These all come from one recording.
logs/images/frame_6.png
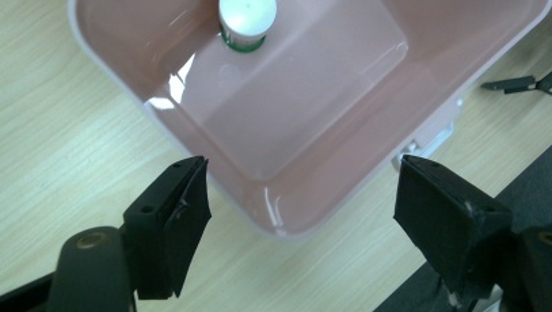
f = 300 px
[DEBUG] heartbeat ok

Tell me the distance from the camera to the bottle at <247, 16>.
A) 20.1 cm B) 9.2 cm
A)
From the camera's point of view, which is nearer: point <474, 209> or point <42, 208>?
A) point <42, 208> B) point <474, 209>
B)
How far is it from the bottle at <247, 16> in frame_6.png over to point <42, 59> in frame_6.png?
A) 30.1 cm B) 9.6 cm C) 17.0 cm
C)
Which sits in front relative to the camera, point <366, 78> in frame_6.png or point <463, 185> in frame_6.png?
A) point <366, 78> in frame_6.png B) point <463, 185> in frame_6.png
B)
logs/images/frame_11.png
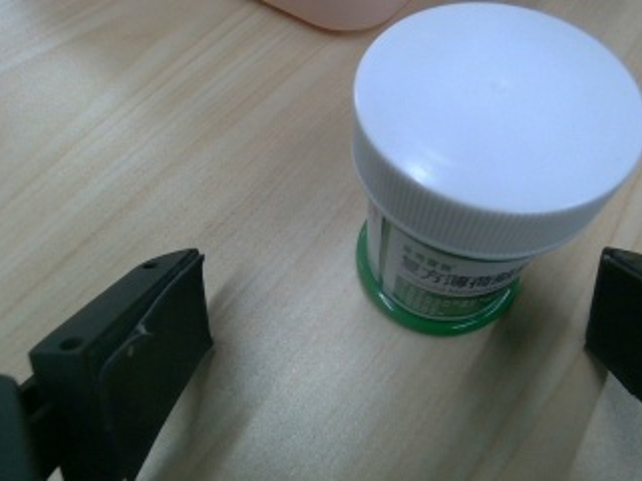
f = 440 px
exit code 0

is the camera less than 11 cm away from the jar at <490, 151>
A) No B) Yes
B)
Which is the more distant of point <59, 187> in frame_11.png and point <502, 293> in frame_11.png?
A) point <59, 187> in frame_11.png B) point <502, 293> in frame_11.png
A)
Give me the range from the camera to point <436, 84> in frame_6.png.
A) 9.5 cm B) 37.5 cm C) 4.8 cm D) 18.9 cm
D)
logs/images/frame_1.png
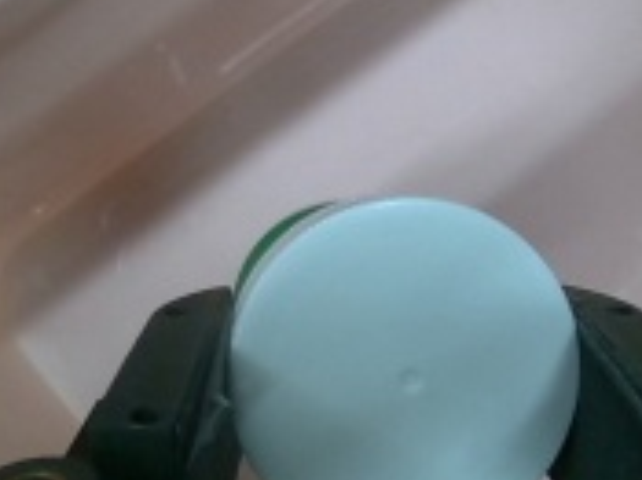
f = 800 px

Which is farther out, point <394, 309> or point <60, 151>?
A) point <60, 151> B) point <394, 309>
A)
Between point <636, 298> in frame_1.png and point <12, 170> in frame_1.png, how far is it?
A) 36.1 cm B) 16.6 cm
B)
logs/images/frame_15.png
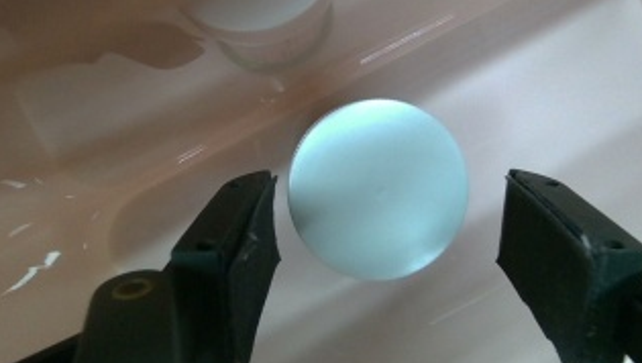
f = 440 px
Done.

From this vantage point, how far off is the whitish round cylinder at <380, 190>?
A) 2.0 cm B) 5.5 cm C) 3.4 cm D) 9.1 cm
D)
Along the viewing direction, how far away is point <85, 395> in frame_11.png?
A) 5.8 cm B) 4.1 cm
A)
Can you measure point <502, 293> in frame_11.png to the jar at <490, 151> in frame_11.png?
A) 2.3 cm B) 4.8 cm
B)
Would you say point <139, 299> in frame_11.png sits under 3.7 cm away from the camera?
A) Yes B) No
B)
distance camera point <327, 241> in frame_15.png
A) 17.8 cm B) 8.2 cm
B)
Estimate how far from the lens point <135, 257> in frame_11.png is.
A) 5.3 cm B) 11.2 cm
B)
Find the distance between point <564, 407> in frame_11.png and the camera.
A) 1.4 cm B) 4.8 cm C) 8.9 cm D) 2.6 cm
C)
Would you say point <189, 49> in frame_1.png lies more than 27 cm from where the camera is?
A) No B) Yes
A)
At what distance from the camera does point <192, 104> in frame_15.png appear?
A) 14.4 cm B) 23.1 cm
A)
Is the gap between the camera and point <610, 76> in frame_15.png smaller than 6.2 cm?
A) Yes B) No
B)
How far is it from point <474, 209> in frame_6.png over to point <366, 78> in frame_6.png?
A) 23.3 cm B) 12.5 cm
A)
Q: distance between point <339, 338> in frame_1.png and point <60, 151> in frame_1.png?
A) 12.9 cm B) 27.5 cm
A)
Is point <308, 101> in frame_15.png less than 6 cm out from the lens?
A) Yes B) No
B)
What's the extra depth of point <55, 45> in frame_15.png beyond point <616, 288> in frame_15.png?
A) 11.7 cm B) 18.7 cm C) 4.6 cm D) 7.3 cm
D)
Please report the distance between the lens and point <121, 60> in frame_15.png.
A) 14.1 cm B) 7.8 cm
A)
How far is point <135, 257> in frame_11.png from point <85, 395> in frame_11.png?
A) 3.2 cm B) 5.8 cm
B)
